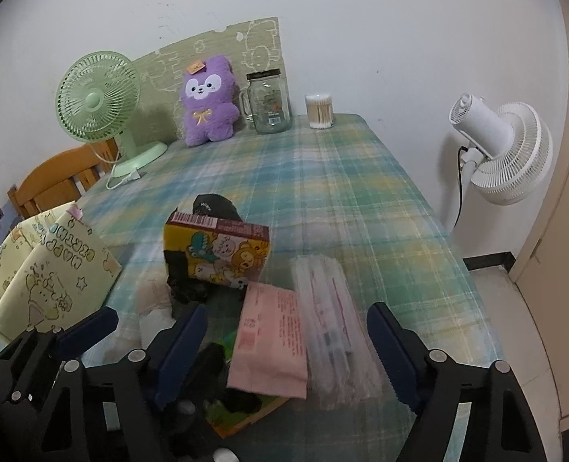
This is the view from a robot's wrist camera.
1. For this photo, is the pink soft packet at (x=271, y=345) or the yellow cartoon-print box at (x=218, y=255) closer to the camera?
the pink soft packet
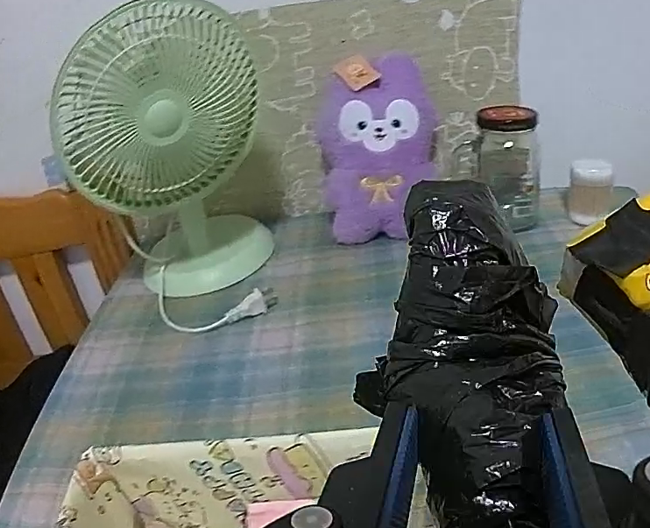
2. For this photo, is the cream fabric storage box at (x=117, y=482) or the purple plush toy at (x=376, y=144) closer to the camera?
the cream fabric storage box
